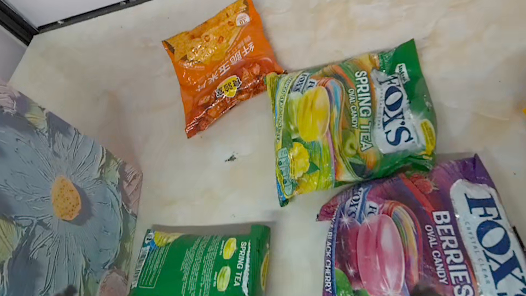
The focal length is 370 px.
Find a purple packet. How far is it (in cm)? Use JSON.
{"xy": [418, 228], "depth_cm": 25.8}
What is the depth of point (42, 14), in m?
0.793
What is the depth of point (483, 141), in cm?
30.1
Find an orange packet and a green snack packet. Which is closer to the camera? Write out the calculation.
Orange packet: at (221, 54), depth ~ 47.5 cm
Green snack packet: at (352, 109), depth ~ 32.3 cm
Depths: 32.3 < 47.5
Answer: green snack packet
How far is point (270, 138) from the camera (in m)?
0.395
